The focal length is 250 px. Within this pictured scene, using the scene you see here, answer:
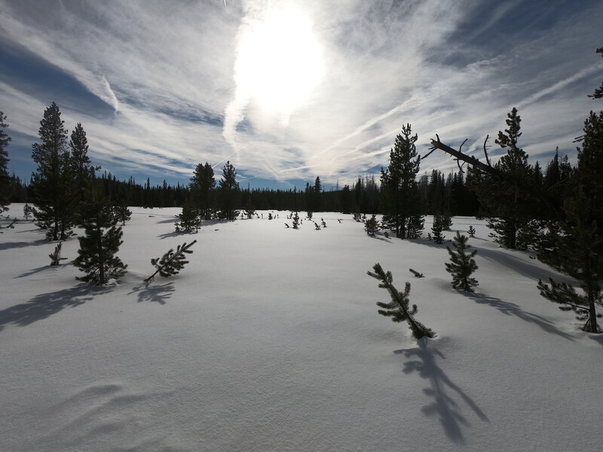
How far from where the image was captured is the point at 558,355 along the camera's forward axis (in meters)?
2.93

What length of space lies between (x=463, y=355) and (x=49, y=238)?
19.9 meters

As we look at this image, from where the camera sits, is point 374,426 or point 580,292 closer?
point 374,426

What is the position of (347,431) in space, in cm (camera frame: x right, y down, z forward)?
(36, 158, 189)

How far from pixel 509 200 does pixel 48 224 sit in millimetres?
22614

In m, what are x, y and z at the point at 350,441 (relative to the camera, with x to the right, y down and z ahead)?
(0.36, 1.58, 1.80)

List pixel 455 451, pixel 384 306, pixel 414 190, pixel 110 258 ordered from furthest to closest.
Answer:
1. pixel 414 190
2. pixel 110 258
3. pixel 384 306
4. pixel 455 451

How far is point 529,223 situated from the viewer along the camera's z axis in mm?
13531

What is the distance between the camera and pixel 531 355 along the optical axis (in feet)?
9.61

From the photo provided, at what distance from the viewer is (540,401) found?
7.20 ft

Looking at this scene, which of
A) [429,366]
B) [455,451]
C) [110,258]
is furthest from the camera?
[110,258]

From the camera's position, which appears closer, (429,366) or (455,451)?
(455,451)

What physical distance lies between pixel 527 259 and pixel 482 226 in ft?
72.8

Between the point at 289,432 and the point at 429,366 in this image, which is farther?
the point at 429,366

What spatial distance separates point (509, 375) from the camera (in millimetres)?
2557

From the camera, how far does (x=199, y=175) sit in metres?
35.0

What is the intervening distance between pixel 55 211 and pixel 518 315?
20.5m

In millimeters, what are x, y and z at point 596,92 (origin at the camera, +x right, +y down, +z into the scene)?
(7962, -3610, 6645)

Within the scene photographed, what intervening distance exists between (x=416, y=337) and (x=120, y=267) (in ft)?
23.2

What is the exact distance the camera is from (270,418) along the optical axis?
2.01 metres

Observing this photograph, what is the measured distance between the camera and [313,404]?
7.09 feet

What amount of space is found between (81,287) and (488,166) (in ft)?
30.8

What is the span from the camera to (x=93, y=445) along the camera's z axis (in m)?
1.75
